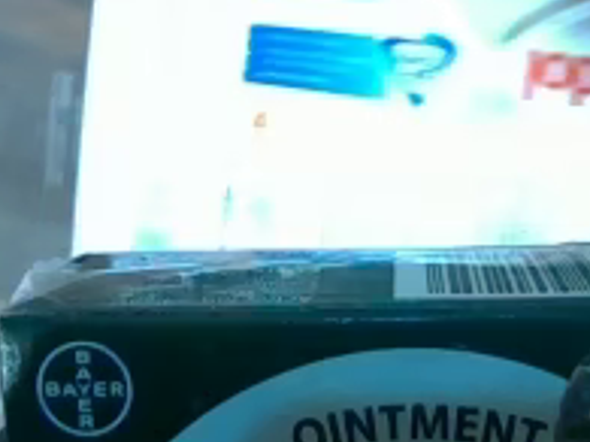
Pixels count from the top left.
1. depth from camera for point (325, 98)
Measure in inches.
9.4 in.
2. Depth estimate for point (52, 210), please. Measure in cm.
31.0 cm.
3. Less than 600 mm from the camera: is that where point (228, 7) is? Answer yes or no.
Yes.
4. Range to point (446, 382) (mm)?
72 mm.
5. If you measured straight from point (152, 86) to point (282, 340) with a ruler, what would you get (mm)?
191 mm.
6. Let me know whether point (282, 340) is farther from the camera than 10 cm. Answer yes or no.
No.
